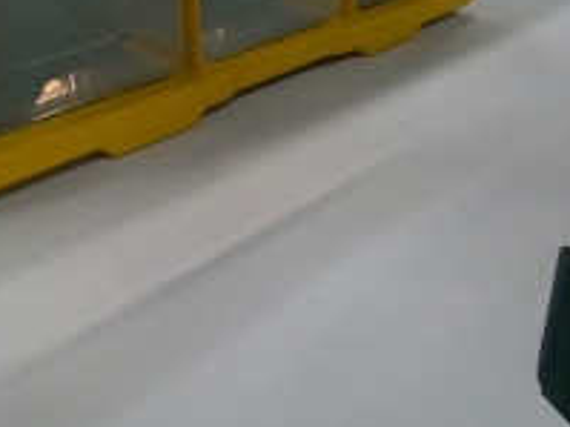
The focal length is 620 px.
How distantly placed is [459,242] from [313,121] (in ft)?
0.369

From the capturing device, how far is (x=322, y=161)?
0.303m

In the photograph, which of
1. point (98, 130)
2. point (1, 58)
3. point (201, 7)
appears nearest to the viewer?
point (1, 58)

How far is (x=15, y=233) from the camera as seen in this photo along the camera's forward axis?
0.797 feet

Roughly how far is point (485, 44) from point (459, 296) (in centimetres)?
25.7

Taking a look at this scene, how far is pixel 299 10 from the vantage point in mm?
371

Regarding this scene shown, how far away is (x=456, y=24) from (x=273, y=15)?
167 mm

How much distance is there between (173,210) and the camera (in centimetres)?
26.4

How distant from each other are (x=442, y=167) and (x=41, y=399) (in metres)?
0.208

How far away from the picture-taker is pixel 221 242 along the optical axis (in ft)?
0.812

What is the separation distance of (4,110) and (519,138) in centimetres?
24.7

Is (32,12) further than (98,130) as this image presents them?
No

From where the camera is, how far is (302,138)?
0.321 meters

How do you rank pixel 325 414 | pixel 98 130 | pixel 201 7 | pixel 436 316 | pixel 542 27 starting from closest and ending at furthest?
pixel 325 414, pixel 436 316, pixel 98 130, pixel 201 7, pixel 542 27

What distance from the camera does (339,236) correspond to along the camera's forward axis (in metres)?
0.256

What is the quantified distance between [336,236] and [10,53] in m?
0.155

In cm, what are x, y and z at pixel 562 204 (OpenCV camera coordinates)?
(11.5, -0.3, 28.5)

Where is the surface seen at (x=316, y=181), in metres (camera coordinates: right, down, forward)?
(0.013, -0.014, 0.288)

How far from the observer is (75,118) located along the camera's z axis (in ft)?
0.900

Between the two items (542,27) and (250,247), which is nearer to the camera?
(250,247)

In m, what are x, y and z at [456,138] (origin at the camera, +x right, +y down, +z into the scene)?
(0.083, -0.037, 0.328)

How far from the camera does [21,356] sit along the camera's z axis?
0.191 meters
